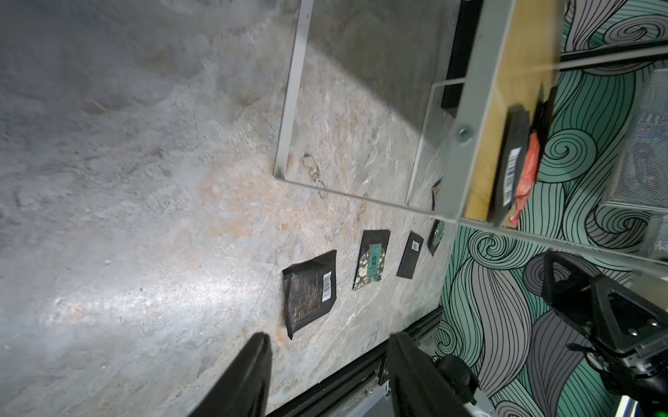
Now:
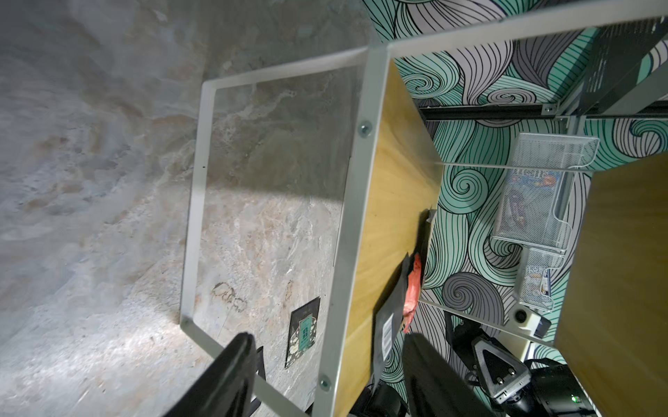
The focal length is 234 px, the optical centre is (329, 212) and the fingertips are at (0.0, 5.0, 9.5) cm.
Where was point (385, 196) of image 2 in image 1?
out of view
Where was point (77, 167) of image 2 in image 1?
out of view
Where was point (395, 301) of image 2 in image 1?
[523, 138]
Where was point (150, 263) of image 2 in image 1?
[257, 95]
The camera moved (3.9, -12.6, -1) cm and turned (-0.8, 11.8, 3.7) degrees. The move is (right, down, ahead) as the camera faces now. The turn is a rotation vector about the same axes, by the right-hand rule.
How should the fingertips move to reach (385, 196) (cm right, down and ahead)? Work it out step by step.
In image 1: out of view, so can't triangulate
Depth ≈ 14.1 cm
Right of the camera = (x − centre x) × depth / focal length = (385 − 329) × 14.1 / 234 = 3.4 cm
Down from the camera = (y − centre y) × depth / focal length = (196 − 212) × 14.1 / 234 = -1.0 cm
From the fingertips = (right, down, depth) − fingertips = (3.4, -1.0, 14.1) − (0.0, 5.0, 9.5) = (3.4, -6.0, 4.6) cm
Would closing now pinch that exact spot? no
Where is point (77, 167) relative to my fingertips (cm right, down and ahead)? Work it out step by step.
In image 1: out of view, so can't triangulate
Depth ≈ 14.4 cm
Right of the camera ≈ -15.6 cm
Down from the camera ≈ -2.6 cm
From the fingertips = (right, down, depth) − fingertips = (-15.6, -2.6, 14.4) − (0.0, 5.0, 9.5) = (-15.6, -7.6, 4.9) cm
Would closing now pinch that exact spot? no
